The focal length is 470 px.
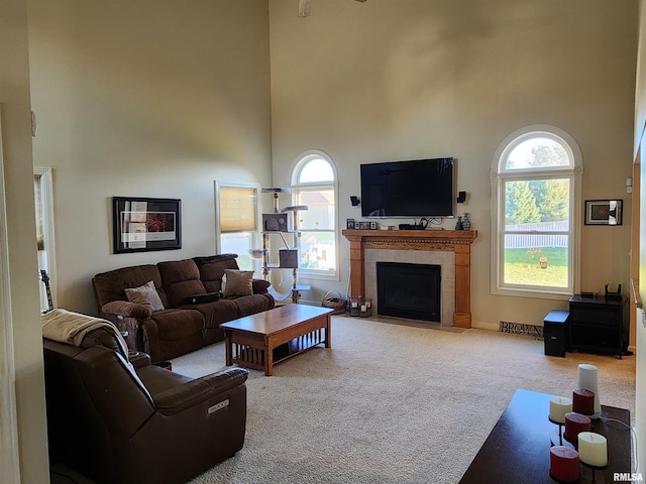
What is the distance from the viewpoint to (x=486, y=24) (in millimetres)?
6078

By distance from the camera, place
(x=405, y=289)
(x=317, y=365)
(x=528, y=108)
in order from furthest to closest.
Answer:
1. (x=405, y=289)
2. (x=528, y=108)
3. (x=317, y=365)

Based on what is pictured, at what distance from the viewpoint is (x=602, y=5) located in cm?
534

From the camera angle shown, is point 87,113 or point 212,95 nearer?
point 87,113

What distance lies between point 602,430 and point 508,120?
4.52 metres

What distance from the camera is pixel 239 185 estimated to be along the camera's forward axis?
7.61 metres

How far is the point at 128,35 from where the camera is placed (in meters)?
5.85

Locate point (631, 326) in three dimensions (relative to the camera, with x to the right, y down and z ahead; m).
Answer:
(3.32, 0.91, 5.02)

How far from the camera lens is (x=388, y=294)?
23.5 ft

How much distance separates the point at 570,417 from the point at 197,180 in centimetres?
573

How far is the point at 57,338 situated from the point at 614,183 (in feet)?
18.7

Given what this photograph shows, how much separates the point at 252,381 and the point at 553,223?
13.5 ft

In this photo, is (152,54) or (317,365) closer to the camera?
(317,365)

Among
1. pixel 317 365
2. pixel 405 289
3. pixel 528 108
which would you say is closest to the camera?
pixel 317 365

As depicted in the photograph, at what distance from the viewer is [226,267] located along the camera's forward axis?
686 cm

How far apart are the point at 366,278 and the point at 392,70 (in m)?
3.17

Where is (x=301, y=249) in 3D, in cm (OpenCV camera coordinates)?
(-38, 13, 813)

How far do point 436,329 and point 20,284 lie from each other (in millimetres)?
5265

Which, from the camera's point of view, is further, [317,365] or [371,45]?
[371,45]

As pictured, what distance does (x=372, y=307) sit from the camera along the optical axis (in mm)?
7301

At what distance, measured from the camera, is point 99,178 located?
18.2ft

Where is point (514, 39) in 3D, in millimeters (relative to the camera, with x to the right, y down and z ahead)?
(2417, -2557, 5898)

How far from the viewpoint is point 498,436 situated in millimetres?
2383
